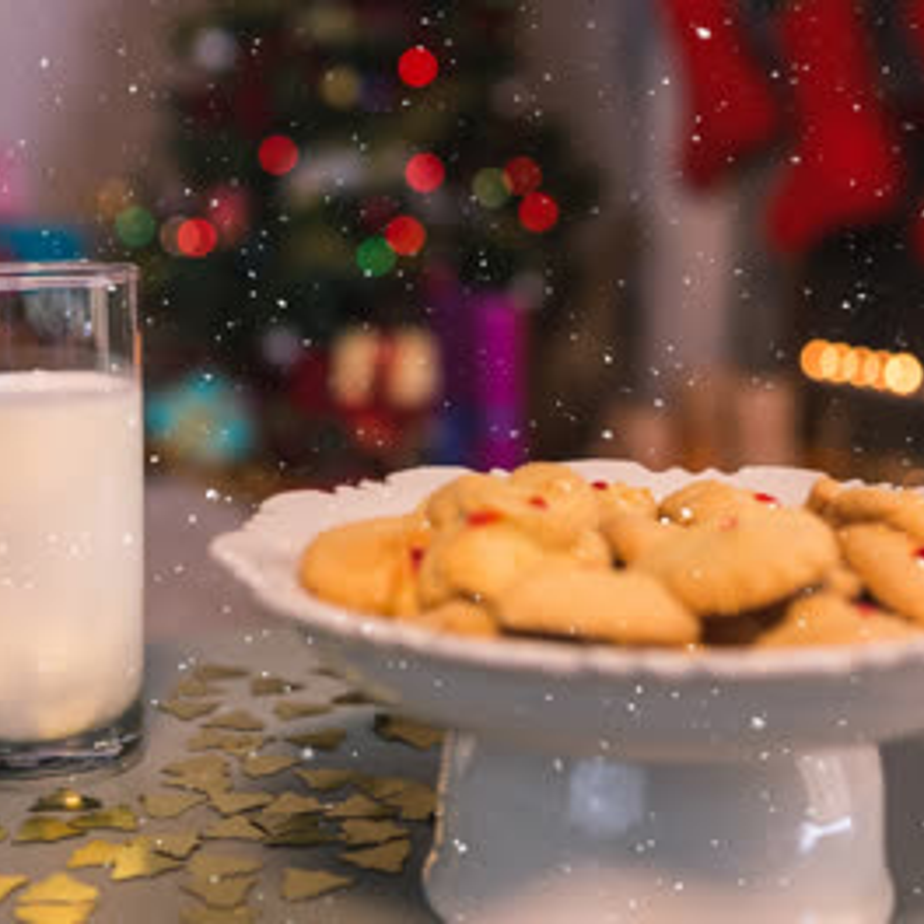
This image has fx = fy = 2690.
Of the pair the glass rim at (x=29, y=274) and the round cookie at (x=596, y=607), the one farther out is the glass rim.
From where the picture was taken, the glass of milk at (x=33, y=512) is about 81.5 cm away.
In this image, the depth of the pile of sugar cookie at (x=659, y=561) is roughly 70.2 cm.
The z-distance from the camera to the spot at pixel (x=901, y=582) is 71.3 cm.
